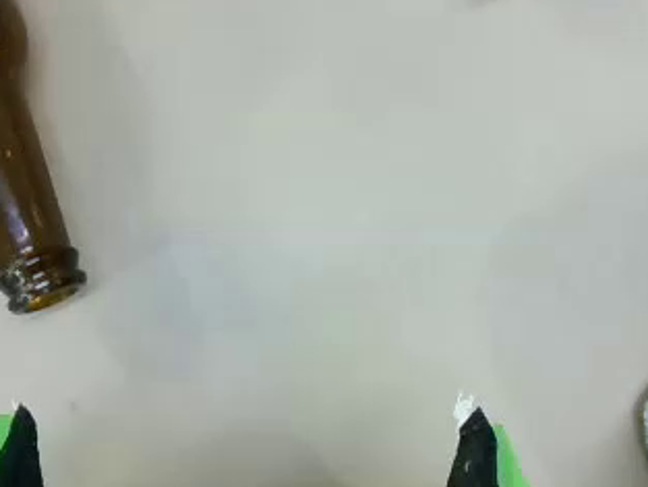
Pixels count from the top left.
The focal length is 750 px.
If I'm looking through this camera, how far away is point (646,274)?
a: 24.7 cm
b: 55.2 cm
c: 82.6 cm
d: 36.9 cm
a
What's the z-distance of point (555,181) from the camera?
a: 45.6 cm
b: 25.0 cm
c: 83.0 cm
b
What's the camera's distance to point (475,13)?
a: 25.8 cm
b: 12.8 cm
a
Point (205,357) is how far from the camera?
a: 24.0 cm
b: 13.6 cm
a
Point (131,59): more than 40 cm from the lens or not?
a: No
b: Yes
a
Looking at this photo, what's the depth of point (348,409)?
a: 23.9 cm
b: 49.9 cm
a
